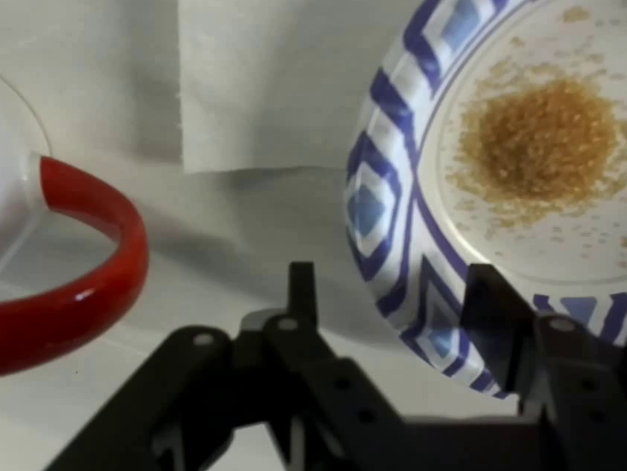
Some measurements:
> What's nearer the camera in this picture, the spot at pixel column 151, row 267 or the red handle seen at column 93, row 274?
red handle seen at column 93, row 274
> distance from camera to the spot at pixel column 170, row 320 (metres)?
0.216
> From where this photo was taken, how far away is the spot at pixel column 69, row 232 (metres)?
0.194
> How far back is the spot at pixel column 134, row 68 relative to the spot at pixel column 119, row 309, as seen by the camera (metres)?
0.040
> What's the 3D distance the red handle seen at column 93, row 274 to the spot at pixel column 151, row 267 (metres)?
0.085
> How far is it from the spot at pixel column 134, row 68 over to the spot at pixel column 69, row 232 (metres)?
0.067
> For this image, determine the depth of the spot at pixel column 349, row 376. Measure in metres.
0.099
